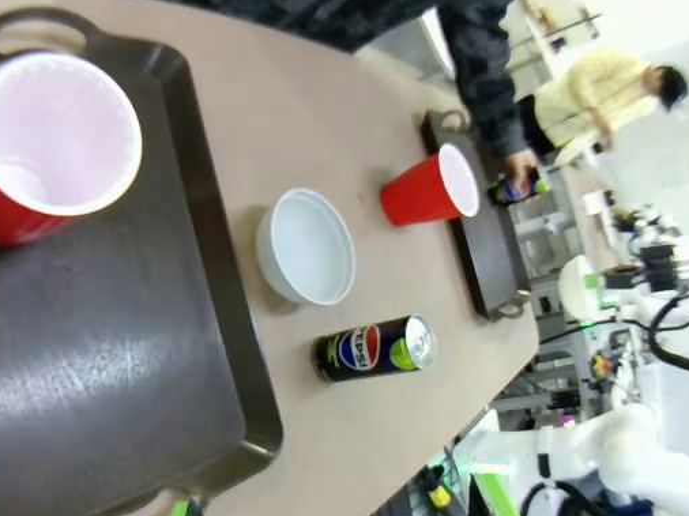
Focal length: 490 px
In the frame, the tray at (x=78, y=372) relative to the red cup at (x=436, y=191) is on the left.
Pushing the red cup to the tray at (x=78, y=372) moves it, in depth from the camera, closer
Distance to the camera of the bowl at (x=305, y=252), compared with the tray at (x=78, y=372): farther.
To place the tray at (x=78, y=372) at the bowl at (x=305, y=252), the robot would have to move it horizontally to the right in the image.
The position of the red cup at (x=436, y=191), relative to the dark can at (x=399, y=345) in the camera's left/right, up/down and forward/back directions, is 8.0 cm right, 17.9 cm up and 15.7 cm forward.
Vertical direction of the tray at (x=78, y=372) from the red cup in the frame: down
